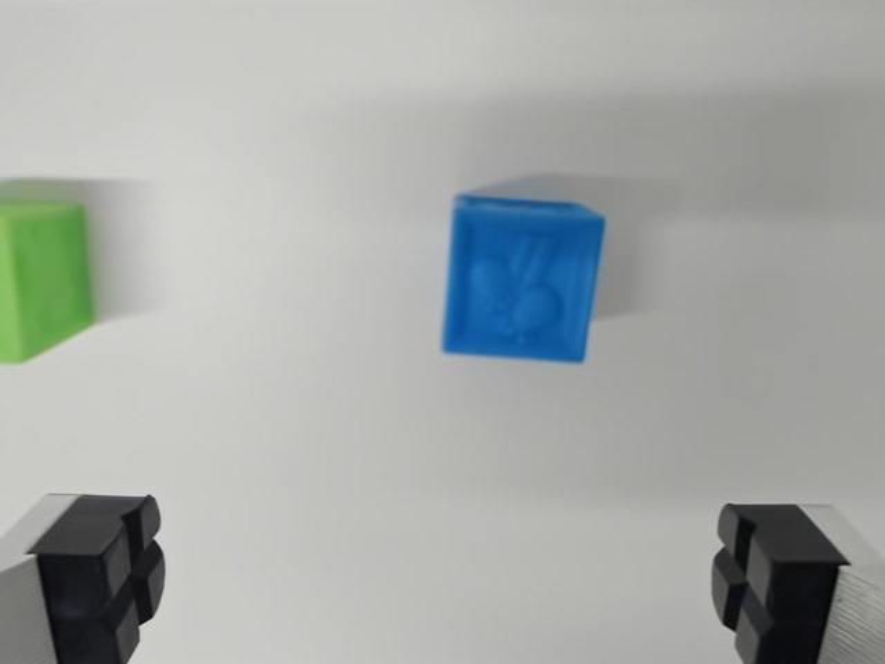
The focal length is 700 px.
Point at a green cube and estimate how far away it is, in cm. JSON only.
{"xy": [44, 266], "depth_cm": 27.3}
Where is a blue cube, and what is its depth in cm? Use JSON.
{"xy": [523, 262], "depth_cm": 25.6}
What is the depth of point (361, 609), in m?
0.35
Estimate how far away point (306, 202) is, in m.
0.30
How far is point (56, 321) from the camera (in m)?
0.28
